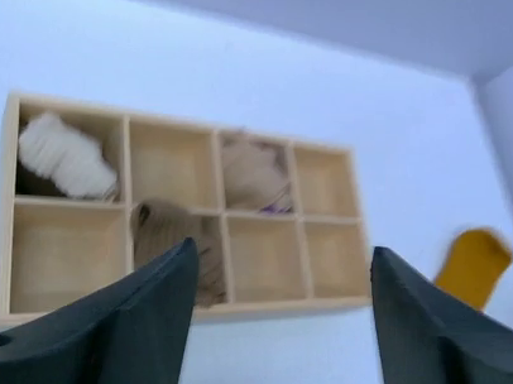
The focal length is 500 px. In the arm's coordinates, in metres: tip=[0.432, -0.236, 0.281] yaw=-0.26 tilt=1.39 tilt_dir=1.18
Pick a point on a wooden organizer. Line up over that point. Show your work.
Wooden organizer: pixel (61, 248)
Going straight down, the gripper lands at: (76, 362)
Error right in the picture ≈ -0.028 m
Error up in the picture ≈ 0.081 m
Picture right, in the arm's axes = (cos(yaw), sin(yaw)) = (cos(-0.26), sin(-0.26)) = (0.966, -0.257)
Picture up, in the arm's axes = (-sin(yaw), cos(yaw)) = (0.257, 0.966)
Move = error right × picture right + error up × picture up = -0.028 × (0.966, -0.257) + 0.081 × (0.257, 0.966) = (-0.006, 0.085) m
Target = tip + move = (0.432, -0.236) + (-0.006, 0.085) = (0.426, -0.151) m
Distance to move = √((-0.006)² + 0.085²) = 0.085 m
Lined up to begin with (within 0.02 m)? 0.085 ≥ 0.02, so no
